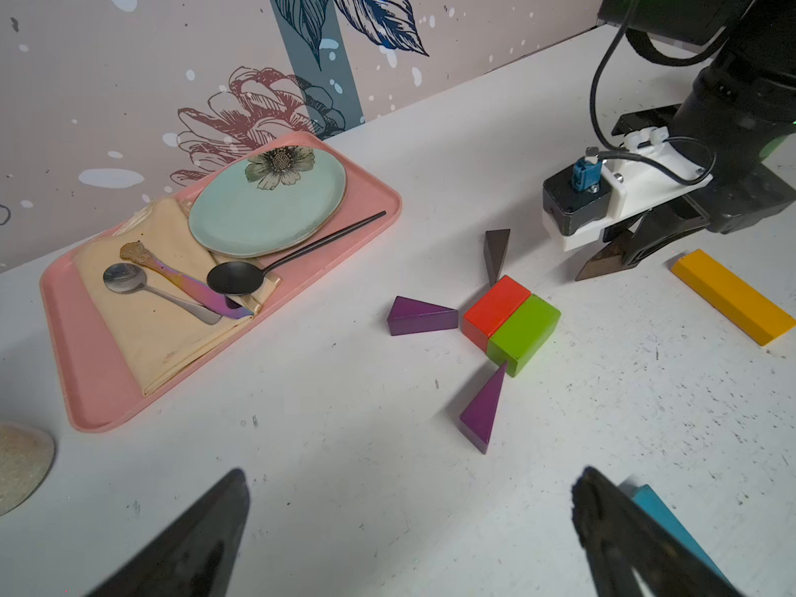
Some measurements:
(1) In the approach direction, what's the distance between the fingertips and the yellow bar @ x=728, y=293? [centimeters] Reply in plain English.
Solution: The forward distance from the fingertips along the tool axis to the yellow bar @ x=728, y=293 is 20.0 cm.
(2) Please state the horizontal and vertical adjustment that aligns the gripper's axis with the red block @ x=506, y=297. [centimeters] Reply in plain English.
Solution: Aligning the claw with the red block @ x=506, y=297 in the gripper's frame takes 8.6 cm right and 5.1 cm down.
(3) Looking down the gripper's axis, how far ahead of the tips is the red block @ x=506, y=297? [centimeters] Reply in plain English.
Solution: For the fingertips to be even with the red block @ x=506, y=297, the arm must advance 20.2 cm.
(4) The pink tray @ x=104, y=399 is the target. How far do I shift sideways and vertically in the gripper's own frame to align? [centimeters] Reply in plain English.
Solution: To line the gripper up with the pink tray @ x=104, y=399 in its own frame, it should move 28.0 cm left and 13.4 cm down.
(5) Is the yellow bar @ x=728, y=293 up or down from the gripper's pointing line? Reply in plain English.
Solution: In the tool frame, pointing straight at the yellow bar @ x=728, y=293 requires the gripper to move down.
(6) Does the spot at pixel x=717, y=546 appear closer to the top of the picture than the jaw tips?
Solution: No.
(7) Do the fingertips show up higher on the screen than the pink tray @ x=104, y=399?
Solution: No.
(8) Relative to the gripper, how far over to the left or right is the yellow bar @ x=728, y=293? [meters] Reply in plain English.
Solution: For the fingers to line up with the yellow bar @ x=728, y=293, the hand should shift 0.280 m right.
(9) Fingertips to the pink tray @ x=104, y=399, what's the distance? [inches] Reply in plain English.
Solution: The separation between the fingertips and the pink tray @ x=104, y=399 measures 13.9 in.
